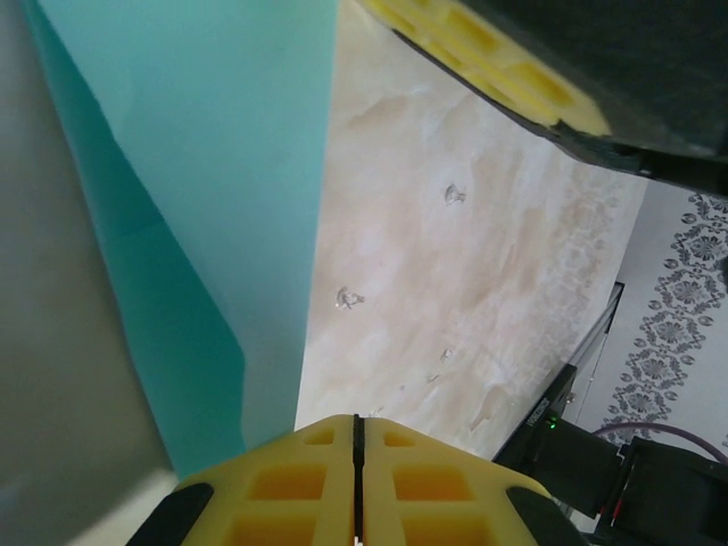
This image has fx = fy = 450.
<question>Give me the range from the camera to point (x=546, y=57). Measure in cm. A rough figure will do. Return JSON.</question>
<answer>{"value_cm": 4}</answer>
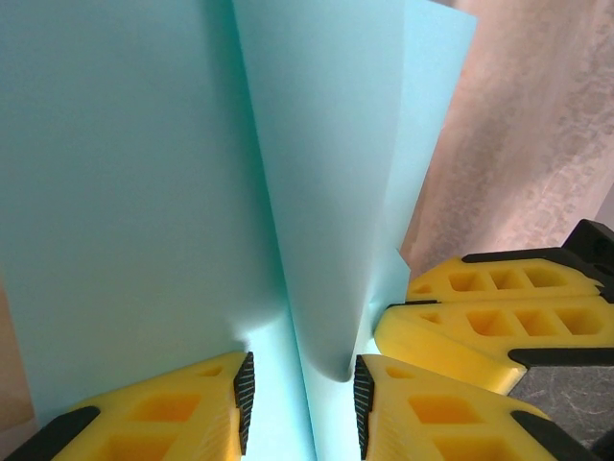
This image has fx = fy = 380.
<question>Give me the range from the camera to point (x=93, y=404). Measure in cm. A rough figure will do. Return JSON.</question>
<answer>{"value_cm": 7}</answer>
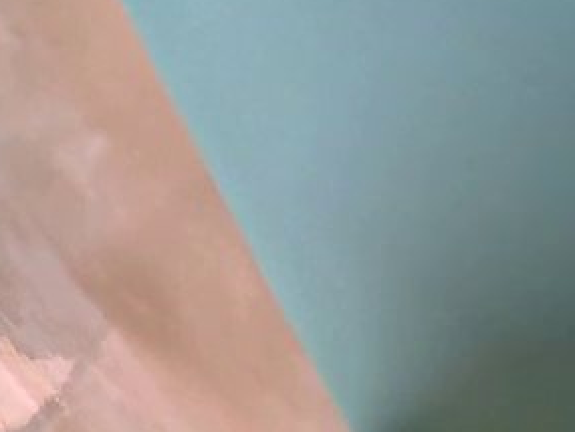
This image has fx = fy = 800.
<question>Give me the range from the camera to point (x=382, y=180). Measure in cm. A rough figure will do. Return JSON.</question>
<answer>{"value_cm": 7}</answer>
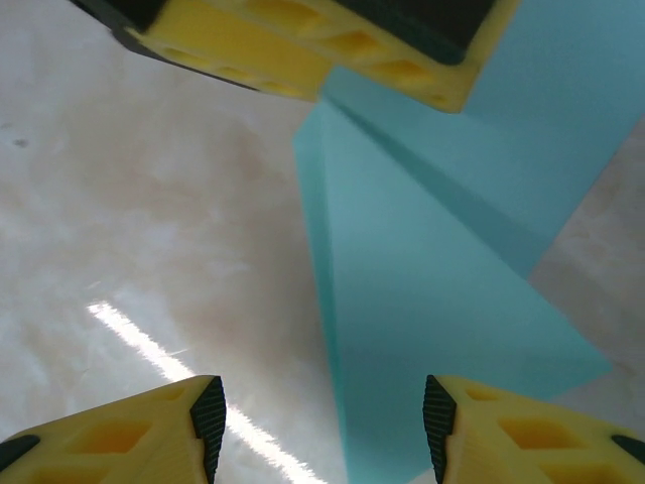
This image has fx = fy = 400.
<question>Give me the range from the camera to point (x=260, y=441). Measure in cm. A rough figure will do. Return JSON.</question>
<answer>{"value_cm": 14}</answer>
